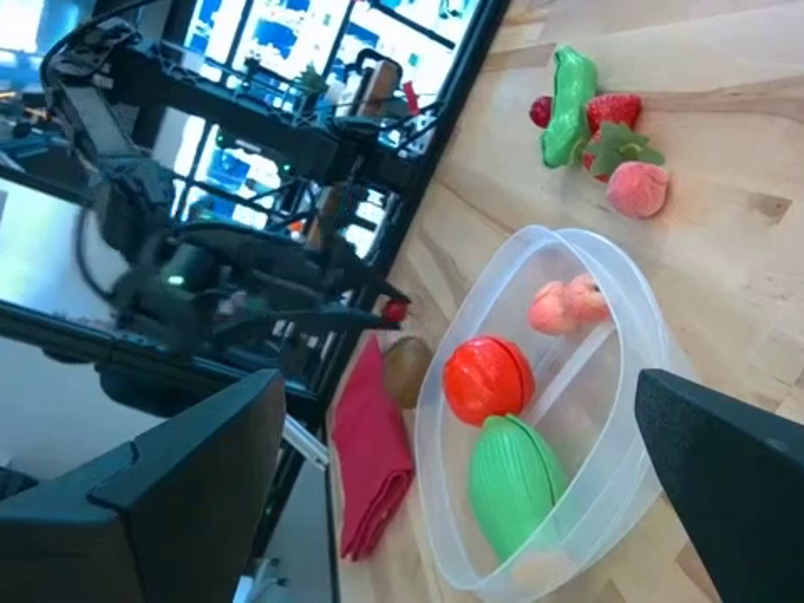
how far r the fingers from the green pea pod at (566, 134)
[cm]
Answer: approx. 30.2cm
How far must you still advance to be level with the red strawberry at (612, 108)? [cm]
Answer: approx. 25.8cm
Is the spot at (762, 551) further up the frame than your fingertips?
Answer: no
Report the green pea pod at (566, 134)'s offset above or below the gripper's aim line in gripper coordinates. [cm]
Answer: up: 2.9cm
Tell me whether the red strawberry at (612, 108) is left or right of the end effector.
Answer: right
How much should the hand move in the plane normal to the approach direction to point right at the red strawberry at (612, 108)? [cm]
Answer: right: 10.3cm, then up: 4.7cm
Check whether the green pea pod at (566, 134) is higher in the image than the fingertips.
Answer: yes
